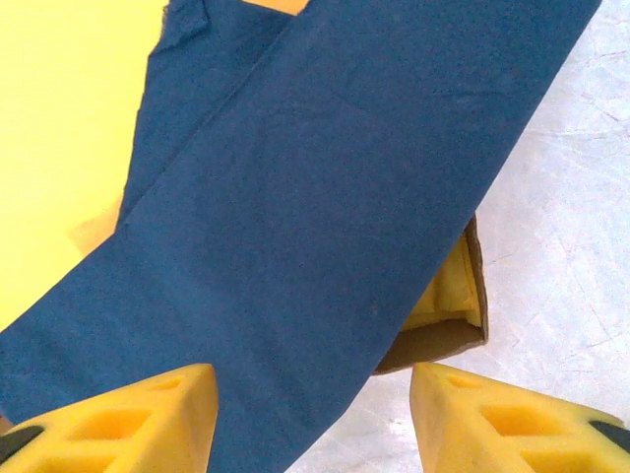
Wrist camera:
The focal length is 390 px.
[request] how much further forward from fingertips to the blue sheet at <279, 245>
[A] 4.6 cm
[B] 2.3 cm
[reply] [A]
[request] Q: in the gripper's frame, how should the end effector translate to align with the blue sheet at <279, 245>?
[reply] 1.1 cm left / 1.4 cm up
